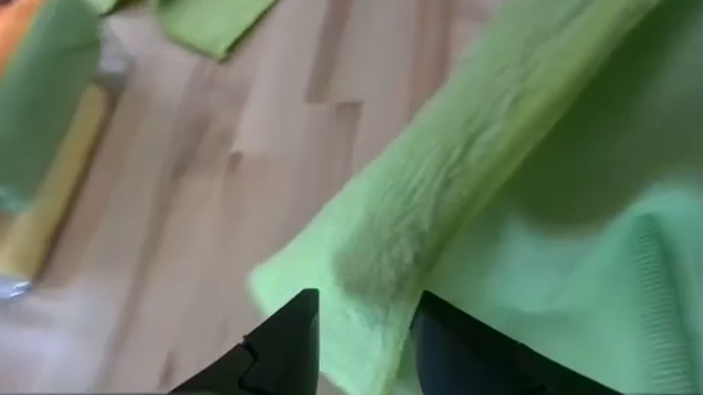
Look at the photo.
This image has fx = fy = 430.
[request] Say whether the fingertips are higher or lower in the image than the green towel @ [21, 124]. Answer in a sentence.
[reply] In the image, the fingertips appear lower than the green towel @ [21, 124].
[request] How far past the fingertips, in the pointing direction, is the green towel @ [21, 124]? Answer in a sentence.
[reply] Along the tool axis, the green towel @ [21, 124] sits beyond the tool tip by 18.6 cm.
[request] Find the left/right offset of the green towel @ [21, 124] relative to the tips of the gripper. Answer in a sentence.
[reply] The left-right offset of the green towel @ [21, 124] with respect to the end effector is 20.9 cm left.
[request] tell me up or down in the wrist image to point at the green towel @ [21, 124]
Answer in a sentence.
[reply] In the wrist camera image, pointing straight at the green towel @ [21, 124] requires the gripper to move up.
